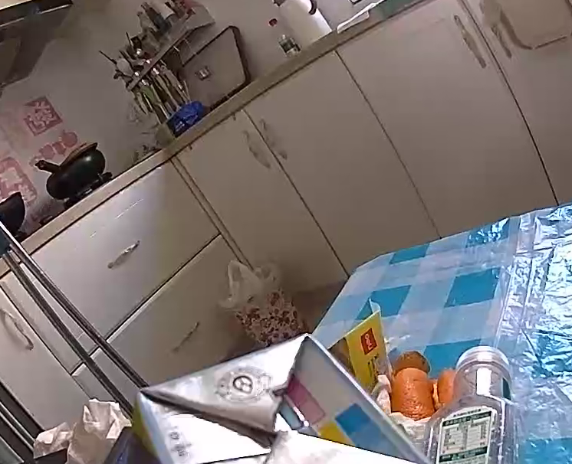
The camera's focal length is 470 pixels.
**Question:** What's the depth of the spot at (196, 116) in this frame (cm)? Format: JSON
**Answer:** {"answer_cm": 164.4}

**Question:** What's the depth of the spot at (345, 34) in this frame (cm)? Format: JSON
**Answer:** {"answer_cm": 117.2}

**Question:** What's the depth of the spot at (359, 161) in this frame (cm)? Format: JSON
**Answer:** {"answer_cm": 135.4}

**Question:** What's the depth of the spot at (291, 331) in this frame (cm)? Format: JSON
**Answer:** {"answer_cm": 151.7}

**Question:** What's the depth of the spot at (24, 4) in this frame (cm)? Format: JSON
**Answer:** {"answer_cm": 142.2}

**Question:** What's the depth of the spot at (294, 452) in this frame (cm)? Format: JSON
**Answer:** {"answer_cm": 7.6}

